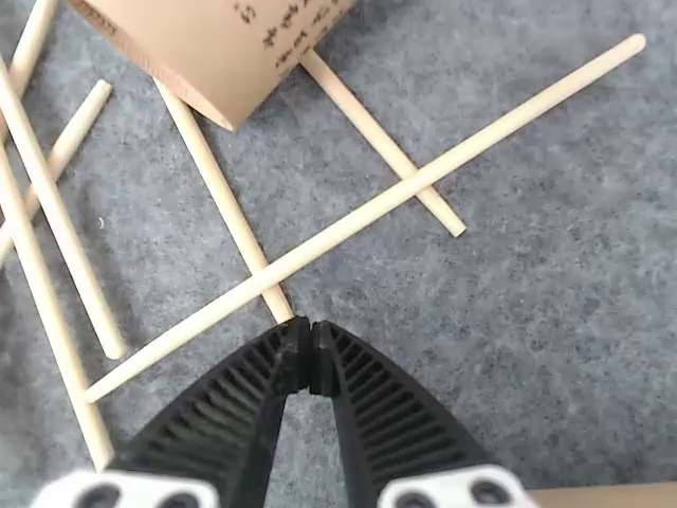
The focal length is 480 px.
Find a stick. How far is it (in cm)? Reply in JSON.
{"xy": [374, 209], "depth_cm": 13.5}
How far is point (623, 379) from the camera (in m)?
0.136
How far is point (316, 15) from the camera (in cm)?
11.3
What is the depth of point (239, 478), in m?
0.078
